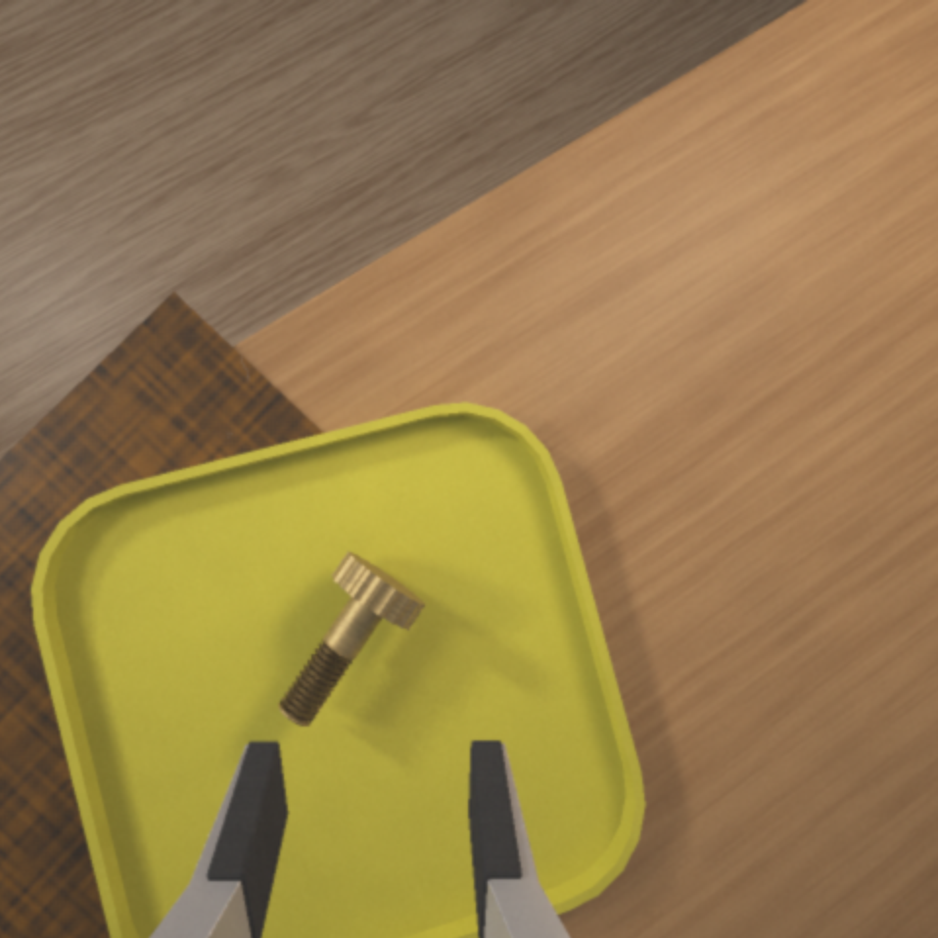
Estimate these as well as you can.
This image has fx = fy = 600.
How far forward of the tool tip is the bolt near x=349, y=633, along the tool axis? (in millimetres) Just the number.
95
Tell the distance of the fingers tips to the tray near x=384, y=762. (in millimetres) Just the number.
138
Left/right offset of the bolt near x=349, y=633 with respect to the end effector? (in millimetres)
left: 18
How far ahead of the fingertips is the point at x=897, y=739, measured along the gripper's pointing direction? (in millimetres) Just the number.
114
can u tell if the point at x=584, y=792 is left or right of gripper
right
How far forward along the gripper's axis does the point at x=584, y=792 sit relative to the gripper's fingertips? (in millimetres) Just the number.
92
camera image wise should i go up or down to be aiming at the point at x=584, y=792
down
